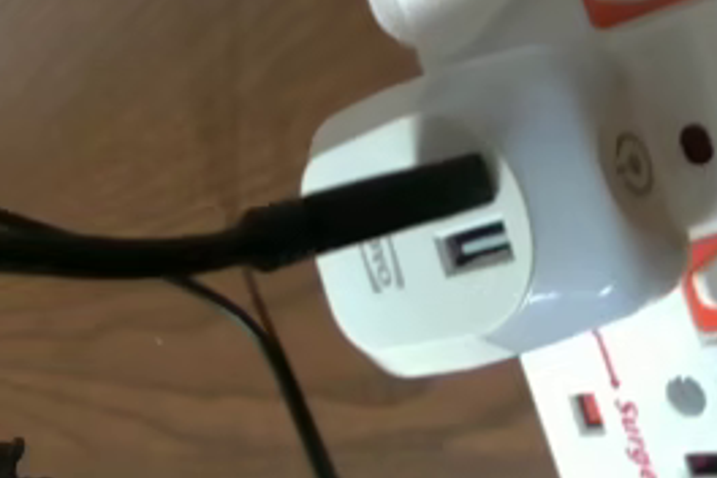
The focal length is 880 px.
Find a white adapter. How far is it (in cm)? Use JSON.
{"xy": [506, 278], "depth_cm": 13.1}
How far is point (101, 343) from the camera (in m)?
0.373
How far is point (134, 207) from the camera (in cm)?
33.1
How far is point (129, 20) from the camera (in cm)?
30.6
